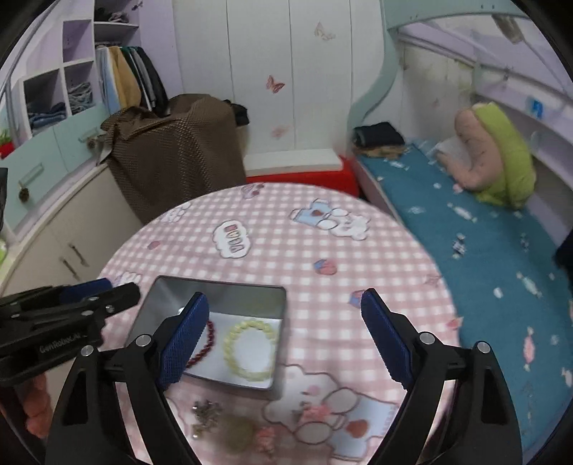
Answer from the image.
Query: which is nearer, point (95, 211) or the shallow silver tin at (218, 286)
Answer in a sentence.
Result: Of point (95, 211) and the shallow silver tin at (218, 286), the shallower in depth is the shallow silver tin at (218, 286).
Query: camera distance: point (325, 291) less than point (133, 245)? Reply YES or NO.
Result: YES
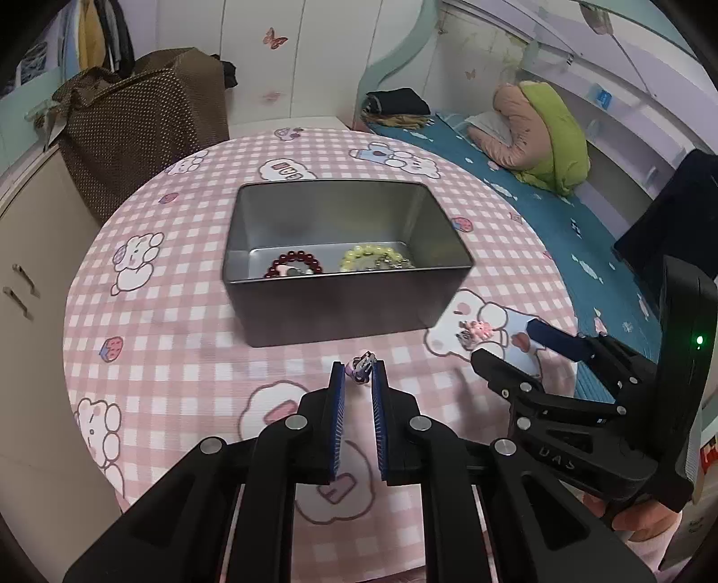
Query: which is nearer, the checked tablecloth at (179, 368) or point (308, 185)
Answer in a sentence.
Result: Of the checked tablecloth at (179, 368) and point (308, 185), the shallower in depth is the checked tablecloth at (179, 368).
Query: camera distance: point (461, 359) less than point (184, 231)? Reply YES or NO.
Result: YES
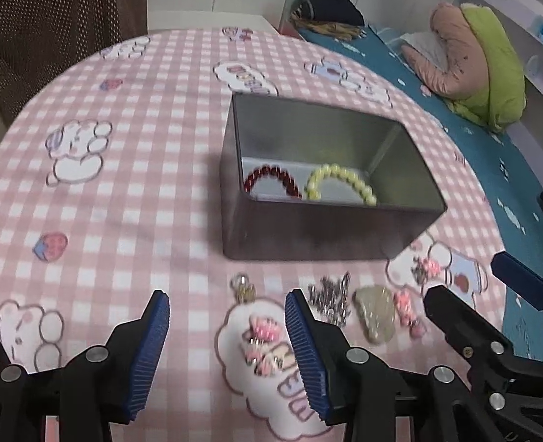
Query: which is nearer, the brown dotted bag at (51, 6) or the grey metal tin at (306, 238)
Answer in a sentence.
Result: Of the brown dotted bag at (51, 6) and the grey metal tin at (306, 238), the shallower in depth is the grey metal tin.
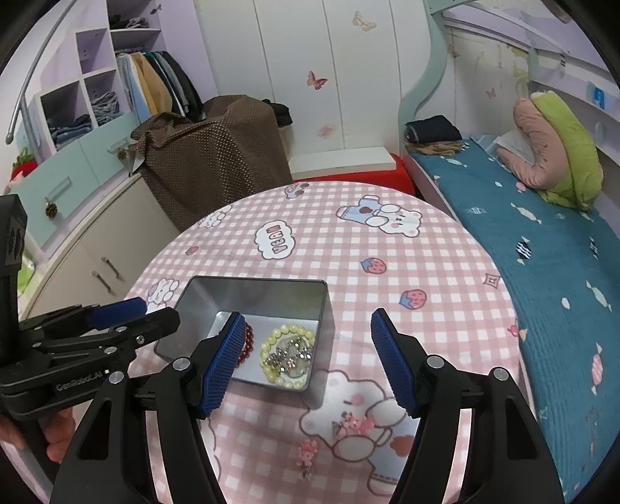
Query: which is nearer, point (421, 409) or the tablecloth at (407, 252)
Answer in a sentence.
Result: Of point (421, 409) and the tablecloth at (407, 252), the shallower in depth is point (421, 409).
